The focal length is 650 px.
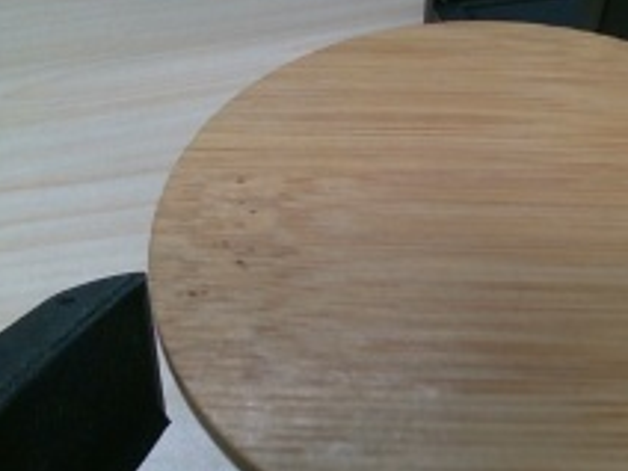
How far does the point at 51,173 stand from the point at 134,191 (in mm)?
28

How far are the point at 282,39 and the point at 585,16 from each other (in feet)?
0.473

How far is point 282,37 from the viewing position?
0.255 m

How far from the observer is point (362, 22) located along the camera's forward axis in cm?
25.9

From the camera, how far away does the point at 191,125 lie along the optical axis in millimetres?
220

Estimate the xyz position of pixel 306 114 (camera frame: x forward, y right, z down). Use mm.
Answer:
(84, -1, -15)

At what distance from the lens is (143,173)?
0.672ft

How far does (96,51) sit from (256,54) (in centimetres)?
5.9

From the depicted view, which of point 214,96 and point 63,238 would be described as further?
point 214,96

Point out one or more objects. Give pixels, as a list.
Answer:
- round wooden lid (540, 300)

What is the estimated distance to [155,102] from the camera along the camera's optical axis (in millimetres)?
231

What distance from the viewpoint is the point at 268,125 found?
3.07 inches

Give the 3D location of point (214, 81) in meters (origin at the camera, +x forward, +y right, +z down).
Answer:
(0.237, -0.034, -0.054)

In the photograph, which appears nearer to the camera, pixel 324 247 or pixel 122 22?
pixel 324 247

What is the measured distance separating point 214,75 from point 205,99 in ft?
0.046

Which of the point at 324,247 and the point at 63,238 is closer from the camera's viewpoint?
the point at 324,247

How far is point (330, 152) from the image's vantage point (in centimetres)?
8.1

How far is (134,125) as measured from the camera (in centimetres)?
22.2
